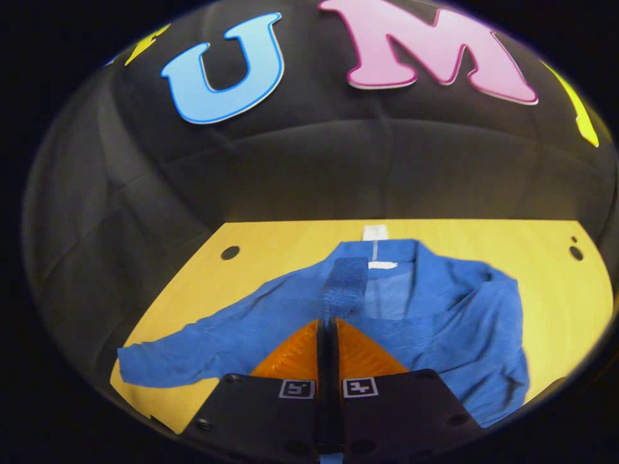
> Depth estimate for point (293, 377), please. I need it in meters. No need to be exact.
0.07
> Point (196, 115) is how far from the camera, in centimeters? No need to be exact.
35
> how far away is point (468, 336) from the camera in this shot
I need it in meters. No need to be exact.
0.16
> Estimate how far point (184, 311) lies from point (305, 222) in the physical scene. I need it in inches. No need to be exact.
16
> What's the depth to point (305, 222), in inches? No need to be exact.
22
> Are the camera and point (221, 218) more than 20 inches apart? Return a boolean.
True
